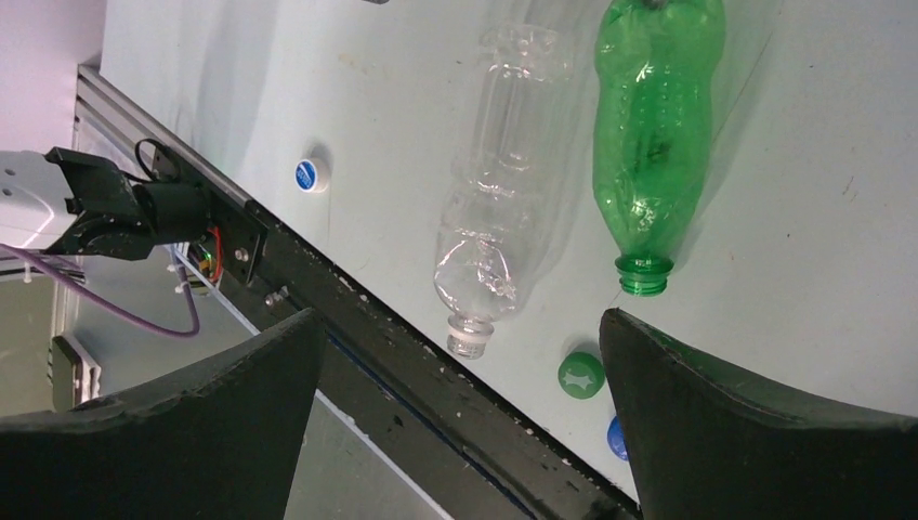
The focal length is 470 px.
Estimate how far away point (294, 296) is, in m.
0.46
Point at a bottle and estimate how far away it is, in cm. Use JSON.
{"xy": [660, 35], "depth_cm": 21.5}
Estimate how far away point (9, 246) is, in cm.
35.7
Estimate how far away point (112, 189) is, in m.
0.41
